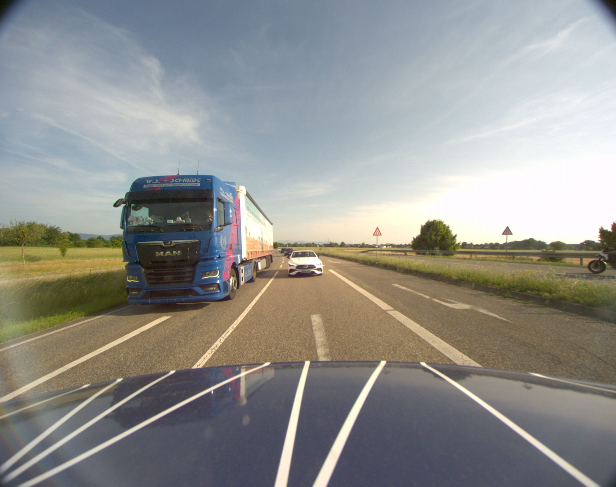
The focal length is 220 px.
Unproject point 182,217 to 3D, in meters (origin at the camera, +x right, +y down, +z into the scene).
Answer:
(-3.94, -0.80, 7.03)

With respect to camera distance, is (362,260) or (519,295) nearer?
(519,295)

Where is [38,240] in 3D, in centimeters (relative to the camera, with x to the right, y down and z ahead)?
(-2584, -25, 2147)

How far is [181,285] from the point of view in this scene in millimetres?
5579

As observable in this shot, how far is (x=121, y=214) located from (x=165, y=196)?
4.50 ft

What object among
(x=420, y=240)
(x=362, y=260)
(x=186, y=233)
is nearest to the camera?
(x=186, y=233)

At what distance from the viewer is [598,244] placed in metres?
18.4

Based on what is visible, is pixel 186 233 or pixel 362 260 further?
pixel 362 260

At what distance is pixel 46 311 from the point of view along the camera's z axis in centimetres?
664

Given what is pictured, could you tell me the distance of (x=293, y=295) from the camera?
26.2ft

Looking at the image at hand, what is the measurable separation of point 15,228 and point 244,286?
25.8m

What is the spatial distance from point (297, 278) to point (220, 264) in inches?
261

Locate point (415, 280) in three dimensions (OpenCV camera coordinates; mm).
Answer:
(4896, 1714, 10193)

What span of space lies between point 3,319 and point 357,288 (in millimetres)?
10266

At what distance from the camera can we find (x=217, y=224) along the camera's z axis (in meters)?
6.01

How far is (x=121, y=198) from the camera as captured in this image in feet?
18.5

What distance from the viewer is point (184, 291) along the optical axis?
5532mm

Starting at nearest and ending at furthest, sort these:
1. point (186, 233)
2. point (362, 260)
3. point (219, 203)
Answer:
point (186, 233), point (219, 203), point (362, 260)

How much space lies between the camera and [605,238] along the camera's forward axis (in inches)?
710

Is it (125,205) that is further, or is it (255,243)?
(255,243)

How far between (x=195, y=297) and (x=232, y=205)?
3.44 meters

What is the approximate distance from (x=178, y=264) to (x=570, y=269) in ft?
60.9

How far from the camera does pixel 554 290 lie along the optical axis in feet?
18.2
